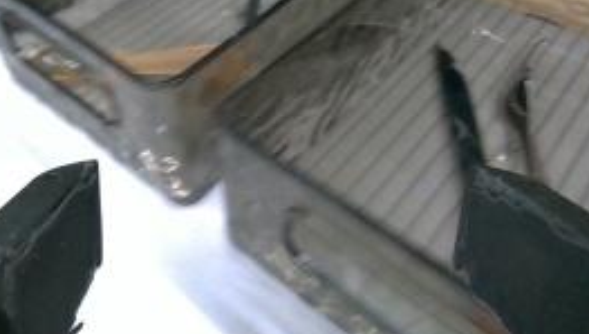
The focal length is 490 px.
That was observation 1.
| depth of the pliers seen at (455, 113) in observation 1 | 26.0 cm |
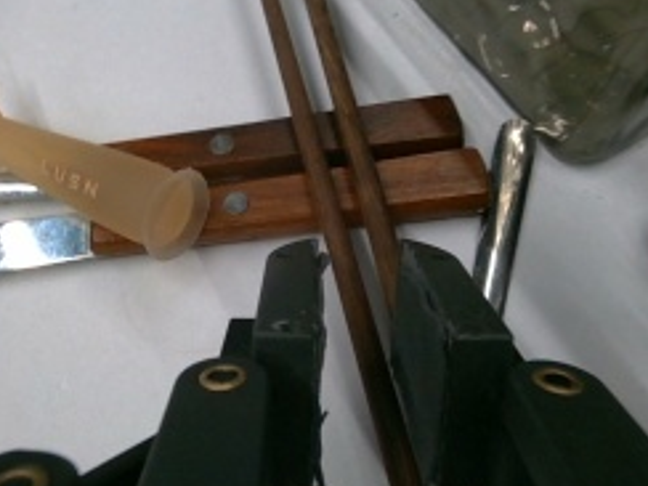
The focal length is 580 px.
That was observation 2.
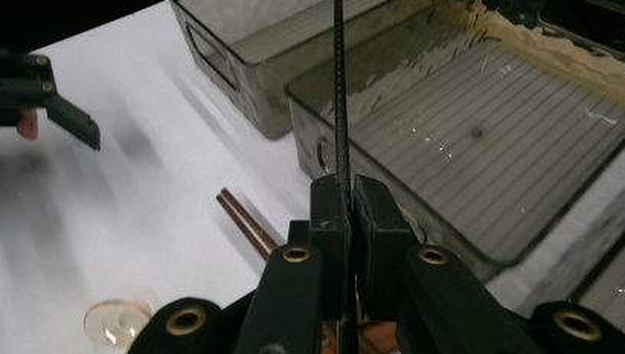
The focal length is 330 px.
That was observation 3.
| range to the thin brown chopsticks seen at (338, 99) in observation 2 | 15.0 cm |
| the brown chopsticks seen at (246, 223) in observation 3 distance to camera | 21.3 cm |
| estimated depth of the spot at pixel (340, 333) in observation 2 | 12.8 cm |
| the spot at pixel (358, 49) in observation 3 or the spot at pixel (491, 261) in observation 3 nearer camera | the spot at pixel (491, 261) in observation 3 |
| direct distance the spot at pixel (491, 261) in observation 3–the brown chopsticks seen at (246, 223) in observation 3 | 14.0 cm |
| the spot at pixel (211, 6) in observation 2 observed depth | 18.1 cm |
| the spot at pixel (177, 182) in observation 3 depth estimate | 26.2 cm |
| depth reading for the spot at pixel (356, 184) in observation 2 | 13.8 cm |
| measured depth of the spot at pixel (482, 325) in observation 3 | 5.1 cm |
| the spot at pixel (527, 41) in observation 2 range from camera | 14.0 cm |
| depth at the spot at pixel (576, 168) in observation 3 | 24.4 cm |
